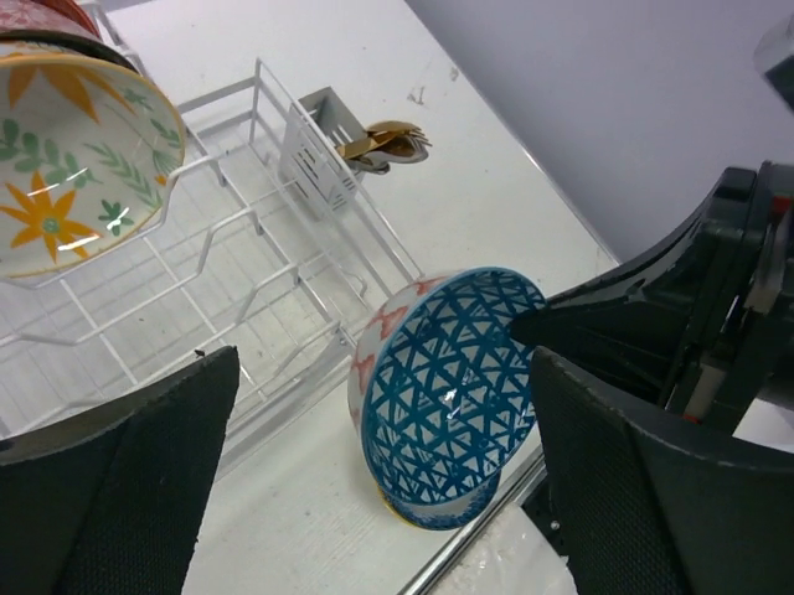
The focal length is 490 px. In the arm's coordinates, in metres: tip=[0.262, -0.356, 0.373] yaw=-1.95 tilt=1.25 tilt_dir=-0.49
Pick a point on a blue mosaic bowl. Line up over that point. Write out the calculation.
Blue mosaic bowl: pixel (448, 414)
Spot straight below the gripper: (279, 461)
Offset right in the image ≈ 0.069 m
Offset up in the image ≈ 0.009 m
Image right, in the arm's axes = (cos(yaw), sin(yaw)) = (cos(-1.95), sin(-1.95)) = (-0.370, -0.929)
Image up, in the arm's axes = (-sin(yaw), cos(yaw)) = (0.929, -0.370)
Move = offset right * image right + offset up * image up = 0.069 * (-0.370, -0.929) + 0.009 * (0.929, -0.370) = (-0.017, -0.067) m
New position = tip + move = (0.262, -0.356) + (-0.017, -0.067) = (0.245, -0.423) m
Distance to move = sqrt((-0.017)^2 + (-0.067)^2) = 0.069 m
Lined up to begin with (within 0.02 m)? 0.069 >= 0.02, so no
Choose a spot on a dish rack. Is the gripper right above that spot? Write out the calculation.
Dish rack: pixel (246, 263)
Spot straight below the gripper: (279, 461)
Offset right in the image ≈ -0.053 m
Offset up in the image ≈ 0.198 m
Image right, in the arm's axes = (cos(yaw), sin(yaw)) = (cos(-1.95), sin(-1.95)) = (-0.370, -0.929)
Image up, in the arm's axes = (-sin(yaw), cos(yaw)) = (0.929, -0.370)
Move = offset right * image right + offset up * image up = -0.053 * (-0.370, -0.929) + 0.198 * (0.929, -0.370) = (0.204, -0.024) m
New position = tip + move = (0.262, -0.356) + (0.204, -0.024) = (0.466, -0.380) m
Distance to move = sqrt(0.204^2 + (-0.024)^2) = 0.205 m
Lined up (within 0.02 m)? 0.205 >= 0.02, so no
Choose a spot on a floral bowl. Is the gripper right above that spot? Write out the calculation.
Floral bowl: pixel (92, 136)
Spot straight below the gripper: (279, 461)
Offset right in the image ≈ -0.130 m
Offset up in the image ≈ 0.141 m
Image right, in the arm's axes = (cos(yaw), sin(yaw)) = (cos(-1.95), sin(-1.95)) = (-0.370, -0.929)
Image up, in the arm's axes = (-sin(yaw), cos(yaw)) = (0.929, -0.370)
Move = offset right * image right + offset up * image up = -0.130 * (-0.370, -0.929) + 0.141 * (0.929, -0.370) = (0.179, 0.069) m
New position = tip + move = (0.262, -0.356) + (0.179, 0.069) = (0.441, -0.287) m
Distance to move = sqrt(0.179^2 + 0.069^2) = 0.192 m
Lined up (within 0.02 m)? 0.192 >= 0.02, so no
